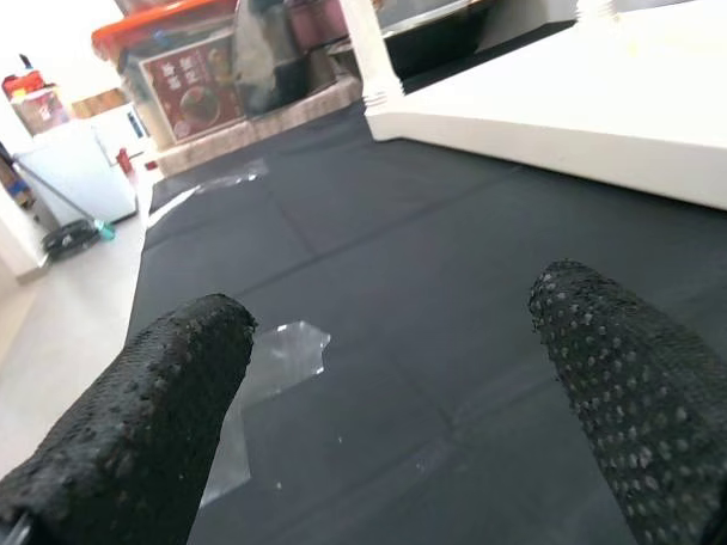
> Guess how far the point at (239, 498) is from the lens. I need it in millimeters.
230
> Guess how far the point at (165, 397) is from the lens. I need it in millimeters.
66
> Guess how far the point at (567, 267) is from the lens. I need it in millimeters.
97
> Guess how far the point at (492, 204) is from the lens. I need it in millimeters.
420
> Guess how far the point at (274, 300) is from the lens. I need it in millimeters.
396
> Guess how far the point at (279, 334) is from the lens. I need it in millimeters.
352
